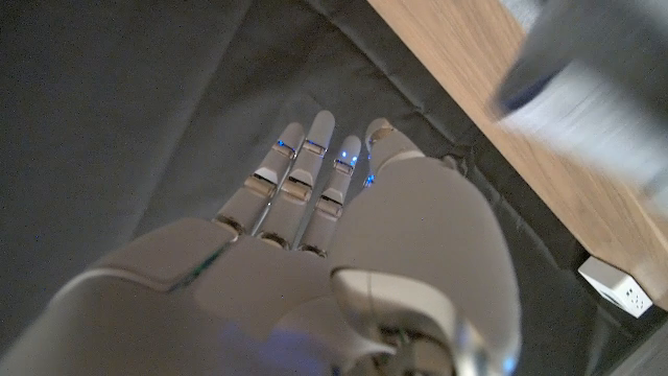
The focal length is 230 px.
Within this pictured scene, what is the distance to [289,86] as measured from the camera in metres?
0.33

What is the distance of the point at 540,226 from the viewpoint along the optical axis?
49.5cm

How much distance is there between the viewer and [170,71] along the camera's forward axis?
303mm

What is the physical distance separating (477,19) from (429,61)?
0.11 metres

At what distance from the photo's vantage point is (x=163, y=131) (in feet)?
1.05

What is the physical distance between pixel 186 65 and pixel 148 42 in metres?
0.05

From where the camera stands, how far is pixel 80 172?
321 mm

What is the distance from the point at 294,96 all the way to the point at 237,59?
0.09 meters

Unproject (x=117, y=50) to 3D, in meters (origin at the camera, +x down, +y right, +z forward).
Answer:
(-0.166, -0.266, 0.290)

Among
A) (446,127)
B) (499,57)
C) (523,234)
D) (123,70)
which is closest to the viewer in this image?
(499,57)

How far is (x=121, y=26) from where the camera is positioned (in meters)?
0.28

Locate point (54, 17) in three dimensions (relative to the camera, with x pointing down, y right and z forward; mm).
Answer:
(-192, -324, 274)

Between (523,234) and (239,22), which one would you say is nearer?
(239,22)

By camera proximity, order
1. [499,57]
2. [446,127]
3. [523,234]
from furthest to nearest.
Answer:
[523,234]
[446,127]
[499,57]

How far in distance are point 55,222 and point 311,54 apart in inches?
16.90

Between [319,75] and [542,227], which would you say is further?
[542,227]

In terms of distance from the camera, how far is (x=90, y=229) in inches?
13.49

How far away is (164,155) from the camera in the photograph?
32.9 centimetres

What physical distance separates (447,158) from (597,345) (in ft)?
2.46

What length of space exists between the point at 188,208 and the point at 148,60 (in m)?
0.19

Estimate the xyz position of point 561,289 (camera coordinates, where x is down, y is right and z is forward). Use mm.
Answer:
(216, 563, 563)

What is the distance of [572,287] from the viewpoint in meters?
0.57

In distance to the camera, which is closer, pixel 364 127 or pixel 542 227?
pixel 364 127
